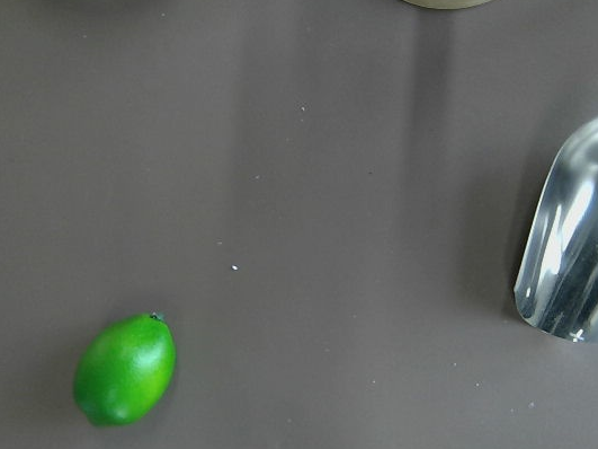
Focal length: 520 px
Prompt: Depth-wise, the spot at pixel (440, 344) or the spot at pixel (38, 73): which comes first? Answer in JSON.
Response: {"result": "spot at pixel (440, 344)"}

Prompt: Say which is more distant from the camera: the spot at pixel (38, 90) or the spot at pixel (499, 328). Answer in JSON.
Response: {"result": "spot at pixel (38, 90)"}

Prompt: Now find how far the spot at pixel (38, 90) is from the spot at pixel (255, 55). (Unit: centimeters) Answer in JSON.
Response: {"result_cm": 15.8}

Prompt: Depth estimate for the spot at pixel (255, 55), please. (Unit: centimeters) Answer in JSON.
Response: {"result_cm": 37.1}

